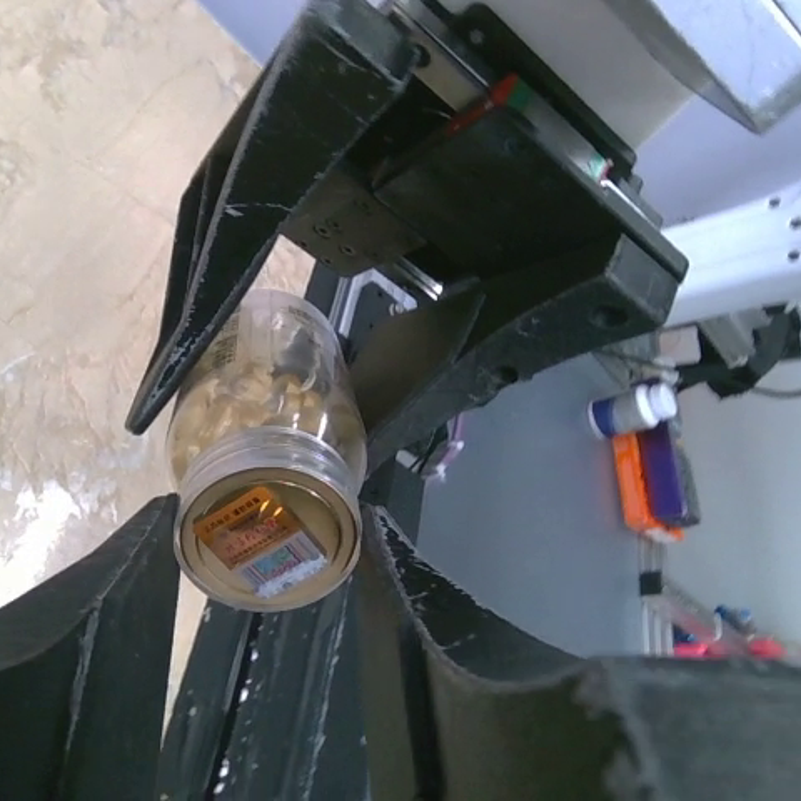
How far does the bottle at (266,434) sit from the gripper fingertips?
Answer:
0.8 in.
